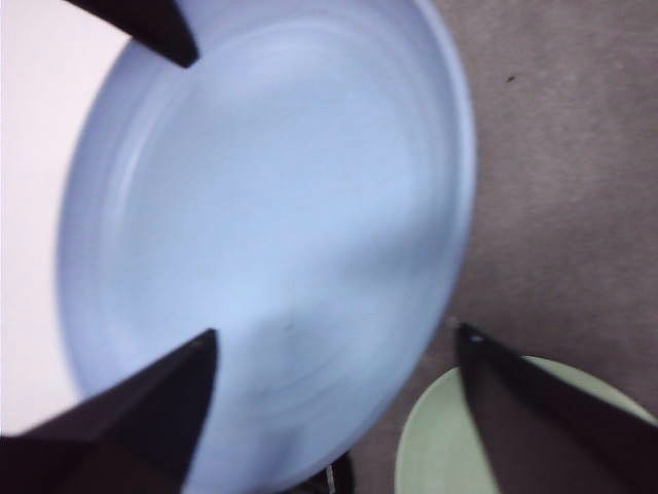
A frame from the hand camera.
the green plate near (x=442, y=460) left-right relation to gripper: right
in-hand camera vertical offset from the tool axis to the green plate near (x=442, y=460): 19 centimeters down
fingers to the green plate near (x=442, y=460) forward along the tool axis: 15 centimeters
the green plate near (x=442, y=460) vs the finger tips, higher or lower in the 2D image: lower
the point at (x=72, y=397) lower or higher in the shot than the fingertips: lower
